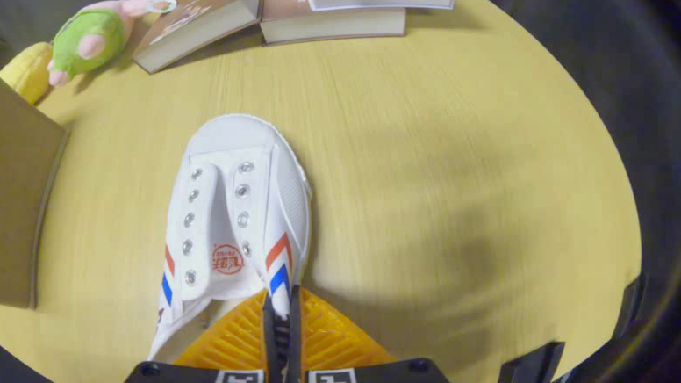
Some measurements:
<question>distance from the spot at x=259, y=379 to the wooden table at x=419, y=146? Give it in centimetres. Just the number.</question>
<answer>21.1</answer>
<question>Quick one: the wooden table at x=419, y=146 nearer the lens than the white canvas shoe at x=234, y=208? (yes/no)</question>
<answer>no</answer>
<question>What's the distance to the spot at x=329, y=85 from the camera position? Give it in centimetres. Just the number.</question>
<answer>25.3</answer>
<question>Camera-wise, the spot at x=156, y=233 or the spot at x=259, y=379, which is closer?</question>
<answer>spot at x=259, y=379</answer>
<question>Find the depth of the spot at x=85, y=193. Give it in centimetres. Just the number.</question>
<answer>22.1</answer>
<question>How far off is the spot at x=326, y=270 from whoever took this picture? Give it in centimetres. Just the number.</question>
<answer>19.3</answer>
